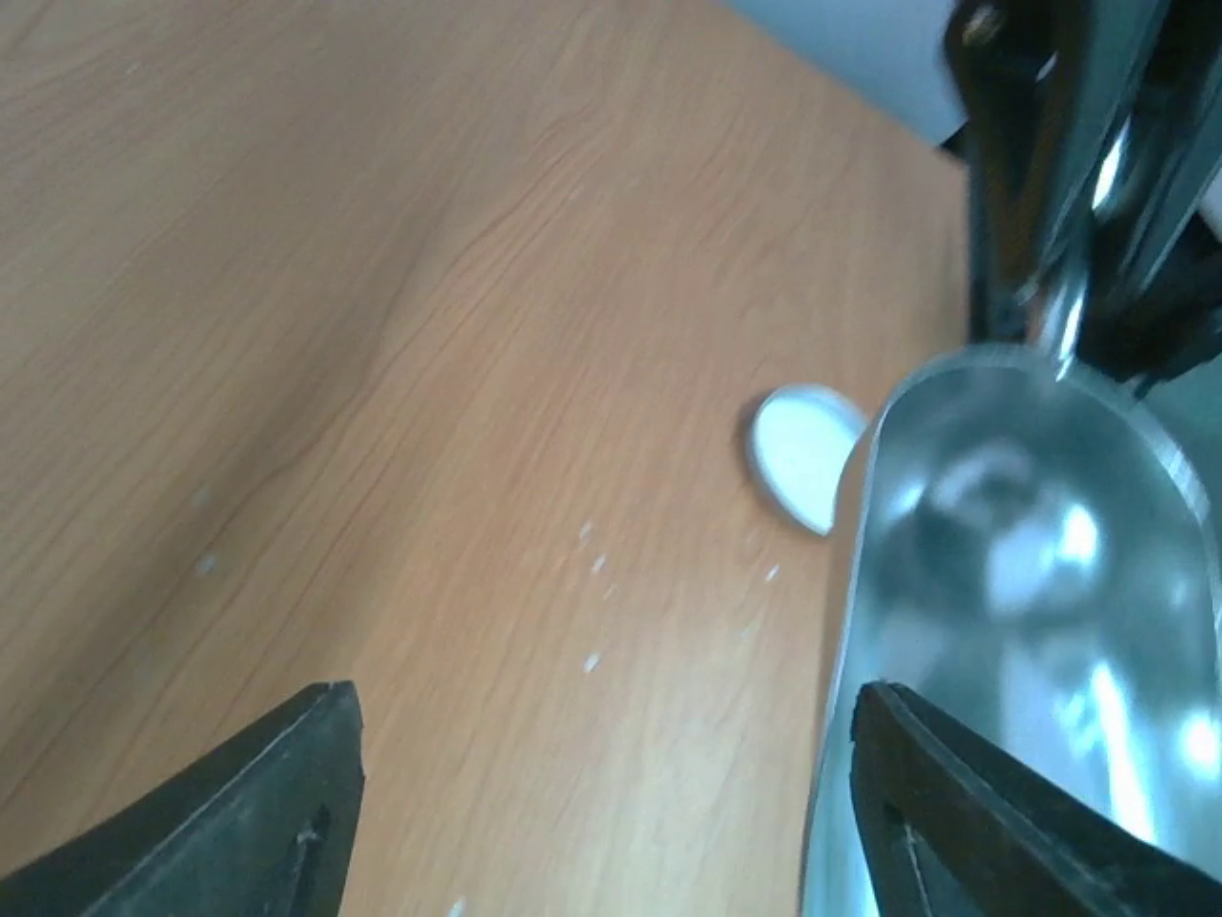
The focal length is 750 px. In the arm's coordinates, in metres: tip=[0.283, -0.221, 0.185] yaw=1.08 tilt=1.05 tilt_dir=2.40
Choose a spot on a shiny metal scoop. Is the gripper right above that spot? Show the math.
Shiny metal scoop: pixel (1024, 564)
Going straight down, the gripper lands at: (388, 845)
Gap right in the image ≈ 0.080 m
Gap up in the image ≈ 0.035 m
Image right, in the arm's axes = (cos(yaw), sin(yaw)) = (cos(1.08), sin(1.08)) = (0.471, 0.882)
Image up, in the arm's axes = (-sin(yaw), cos(yaw)) = (-0.882, 0.471)
Move = gap right * image right + gap up * image up = 0.080 * (0.471, 0.882) + 0.035 * (-0.882, 0.471) = (0.007, 0.087) m
Target = tip + move = (0.283, -0.221) + (0.007, 0.087) = (0.290, -0.134) m
Length of the move = sqrt(0.007^2 + 0.087^2) = 0.087 m
Lined up (within 0.02 m)? 0.087 >= 0.02, so no
